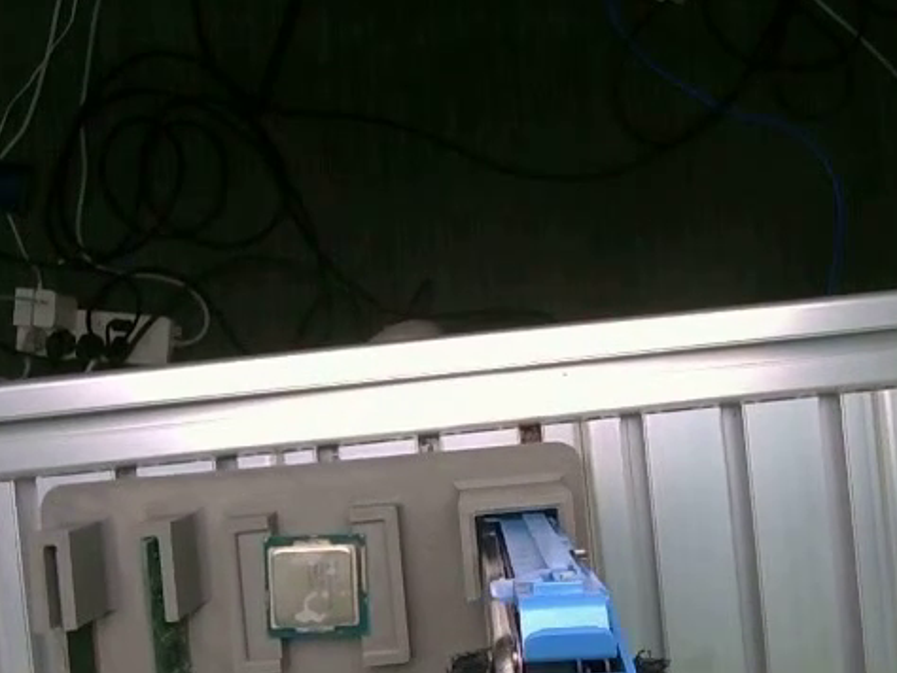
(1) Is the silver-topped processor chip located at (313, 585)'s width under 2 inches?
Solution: yes
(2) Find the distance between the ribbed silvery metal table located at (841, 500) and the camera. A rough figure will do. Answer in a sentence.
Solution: The ribbed silvery metal table located at (841, 500) lies at roughly 12 inches from the camera.
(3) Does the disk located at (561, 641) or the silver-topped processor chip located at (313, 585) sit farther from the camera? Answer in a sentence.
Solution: As for the disk located at (561, 641) and the silver-topped processor chip located at (313, 585), the farther away is the silver-topped processor chip.
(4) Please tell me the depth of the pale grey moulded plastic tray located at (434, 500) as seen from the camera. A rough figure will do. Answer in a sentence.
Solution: The distance from the camera to the pale grey moulded plastic tray located at (434, 500) comes out to 11 inches.
